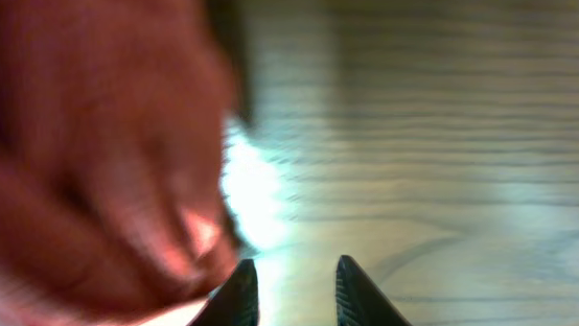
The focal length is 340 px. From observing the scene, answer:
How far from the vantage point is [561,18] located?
0.105m

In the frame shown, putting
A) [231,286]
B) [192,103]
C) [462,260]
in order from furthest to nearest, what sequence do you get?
[462,260] > [192,103] > [231,286]

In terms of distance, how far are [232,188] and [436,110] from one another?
0.253 feet

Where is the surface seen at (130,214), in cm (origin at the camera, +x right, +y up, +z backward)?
(-5.3, -1.7, -11.4)

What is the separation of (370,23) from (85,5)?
76 millimetres

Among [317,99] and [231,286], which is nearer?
[231,286]

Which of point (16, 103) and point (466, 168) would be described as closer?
point (16, 103)

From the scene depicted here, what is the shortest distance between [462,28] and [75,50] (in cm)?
11.1

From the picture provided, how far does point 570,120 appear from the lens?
12.7 cm

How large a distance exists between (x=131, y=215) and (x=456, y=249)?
0.142 meters

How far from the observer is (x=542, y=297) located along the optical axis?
0.196 m

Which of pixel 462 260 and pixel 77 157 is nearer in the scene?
pixel 77 157

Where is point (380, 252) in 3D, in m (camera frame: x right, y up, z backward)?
(0.042, -0.041, -0.154)

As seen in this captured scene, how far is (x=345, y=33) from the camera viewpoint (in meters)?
0.099

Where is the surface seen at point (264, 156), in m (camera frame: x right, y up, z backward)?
(-0.008, 0.002, -0.118)

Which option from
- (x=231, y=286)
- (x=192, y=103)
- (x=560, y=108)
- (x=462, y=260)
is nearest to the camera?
(x=231, y=286)

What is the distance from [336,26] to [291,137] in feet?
0.124

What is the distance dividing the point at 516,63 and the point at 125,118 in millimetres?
127

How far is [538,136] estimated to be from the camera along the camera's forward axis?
12.9 centimetres

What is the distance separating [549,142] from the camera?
13.2 centimetres

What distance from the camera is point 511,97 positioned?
0.388 ft

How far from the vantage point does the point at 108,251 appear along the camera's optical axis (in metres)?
0.122

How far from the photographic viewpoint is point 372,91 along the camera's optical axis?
0.110 meters
